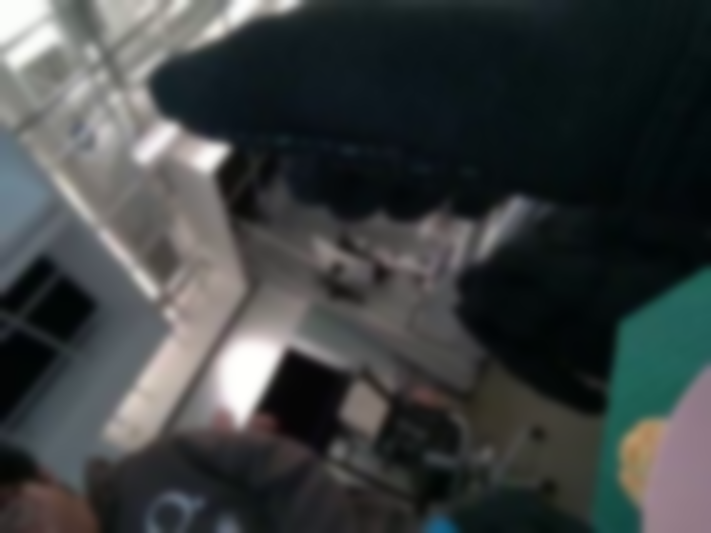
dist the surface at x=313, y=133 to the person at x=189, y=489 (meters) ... 0.729
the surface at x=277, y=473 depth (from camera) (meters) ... 0.665
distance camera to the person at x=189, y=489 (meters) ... 0.672
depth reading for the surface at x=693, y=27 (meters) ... 0.062
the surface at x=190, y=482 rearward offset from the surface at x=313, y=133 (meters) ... 0.589
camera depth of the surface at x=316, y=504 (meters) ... 0.643
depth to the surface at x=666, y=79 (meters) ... 0.065
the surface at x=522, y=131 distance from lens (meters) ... 0.075
